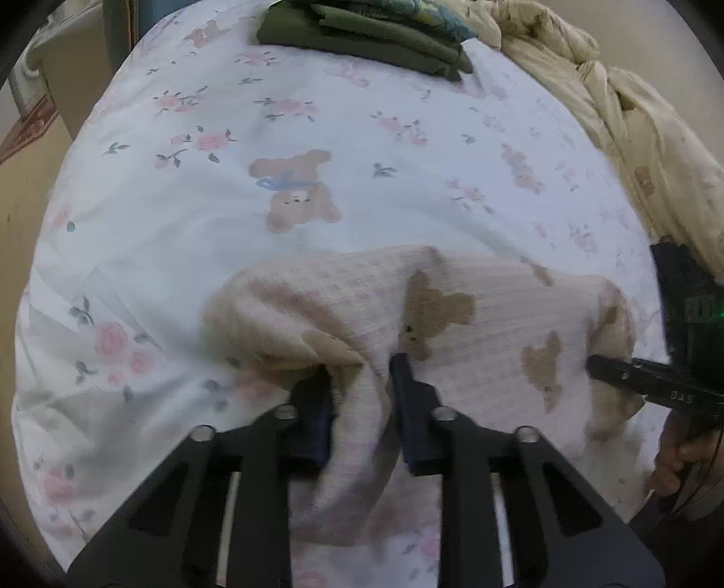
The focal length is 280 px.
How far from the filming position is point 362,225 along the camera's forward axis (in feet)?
0.509

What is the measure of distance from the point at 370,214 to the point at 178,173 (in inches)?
4.69

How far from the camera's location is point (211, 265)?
0.390 feet

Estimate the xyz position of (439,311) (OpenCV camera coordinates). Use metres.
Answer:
(0.035, 0.009, 0.124)

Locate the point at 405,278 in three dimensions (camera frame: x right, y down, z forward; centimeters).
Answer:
(1.7, -0.5, 11.5)

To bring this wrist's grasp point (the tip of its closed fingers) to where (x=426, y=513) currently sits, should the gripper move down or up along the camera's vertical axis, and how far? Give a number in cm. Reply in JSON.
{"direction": "down", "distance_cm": 7.2}

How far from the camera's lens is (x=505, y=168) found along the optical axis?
0.770 ft

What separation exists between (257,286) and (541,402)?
0.553 ft

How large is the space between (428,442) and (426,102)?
297 millimetres

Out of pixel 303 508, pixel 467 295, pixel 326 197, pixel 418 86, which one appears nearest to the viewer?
pixel 303 508

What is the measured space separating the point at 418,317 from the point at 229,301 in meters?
0.080

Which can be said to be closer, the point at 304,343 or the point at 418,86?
the point at 304,343

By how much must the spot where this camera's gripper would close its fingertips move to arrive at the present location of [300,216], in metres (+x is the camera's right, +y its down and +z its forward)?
(-0.034, -0.074, 0.013)

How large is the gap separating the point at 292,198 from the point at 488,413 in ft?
0.510

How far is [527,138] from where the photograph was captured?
0.942 ft

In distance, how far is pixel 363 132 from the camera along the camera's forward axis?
7.30 inches

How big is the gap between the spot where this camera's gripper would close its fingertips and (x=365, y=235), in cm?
6.9

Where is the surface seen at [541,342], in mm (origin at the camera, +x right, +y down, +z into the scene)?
(107, 31, 140)

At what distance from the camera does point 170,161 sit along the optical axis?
0.126 metres

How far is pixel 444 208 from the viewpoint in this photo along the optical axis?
181 millimetres

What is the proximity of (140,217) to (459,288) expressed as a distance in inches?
6.66

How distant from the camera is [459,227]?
17.9 centimetres

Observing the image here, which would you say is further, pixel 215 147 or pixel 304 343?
pixel 215 147

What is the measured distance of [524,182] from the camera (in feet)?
0.780

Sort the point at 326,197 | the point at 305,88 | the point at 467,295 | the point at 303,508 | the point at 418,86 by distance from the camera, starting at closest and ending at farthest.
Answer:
the point at 303,508 < the point at 467,295 < the point at 326,197 < the point at 305,88 < the point at 418,86

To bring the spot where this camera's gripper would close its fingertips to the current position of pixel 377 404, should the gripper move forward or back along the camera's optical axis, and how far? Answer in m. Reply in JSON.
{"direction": "back", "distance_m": 0.041}

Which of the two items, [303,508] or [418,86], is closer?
[303,508]
